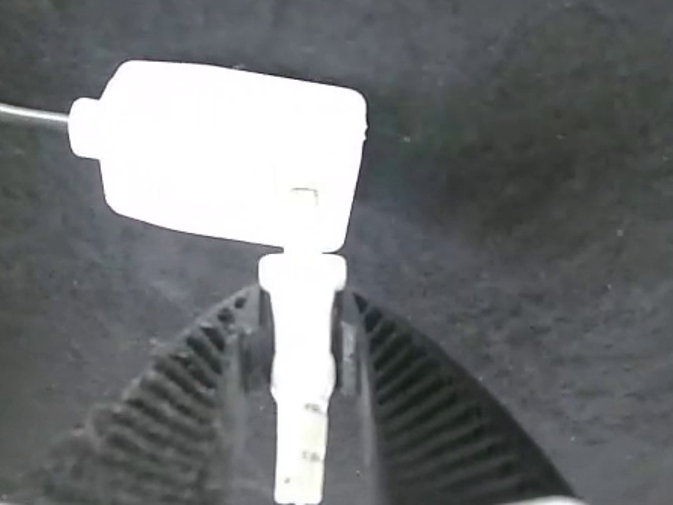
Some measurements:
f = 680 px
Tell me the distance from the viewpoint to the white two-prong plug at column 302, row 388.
12.4 cm.
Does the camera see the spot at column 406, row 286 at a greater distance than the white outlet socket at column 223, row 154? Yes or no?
Yes
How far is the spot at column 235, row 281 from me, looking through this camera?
That's 17.1 cm.
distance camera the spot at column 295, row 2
Close to 12.1 cm.
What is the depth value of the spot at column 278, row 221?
It's about 13.7 cm away.
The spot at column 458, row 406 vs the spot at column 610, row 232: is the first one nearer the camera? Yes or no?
Yes
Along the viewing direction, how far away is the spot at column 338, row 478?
23.1 cm or so.
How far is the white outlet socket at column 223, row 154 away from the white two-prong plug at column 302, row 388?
Just about 4.6 cm.
